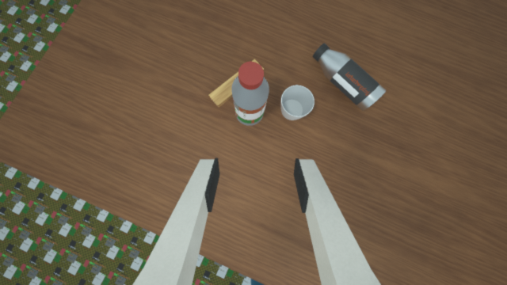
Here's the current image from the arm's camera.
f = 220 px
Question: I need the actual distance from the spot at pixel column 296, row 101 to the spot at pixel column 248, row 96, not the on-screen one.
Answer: 0.15 m

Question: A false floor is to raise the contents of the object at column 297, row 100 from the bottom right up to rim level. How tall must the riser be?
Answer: 0.04 m

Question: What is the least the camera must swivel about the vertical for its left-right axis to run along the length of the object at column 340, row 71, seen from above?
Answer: 46 deg

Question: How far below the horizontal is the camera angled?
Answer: 80 deg

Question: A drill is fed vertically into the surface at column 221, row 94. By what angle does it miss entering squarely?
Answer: 0 deg

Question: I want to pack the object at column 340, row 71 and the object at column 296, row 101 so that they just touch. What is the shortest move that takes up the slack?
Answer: 0.06 m

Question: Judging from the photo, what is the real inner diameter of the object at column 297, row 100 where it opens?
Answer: 0.05 m

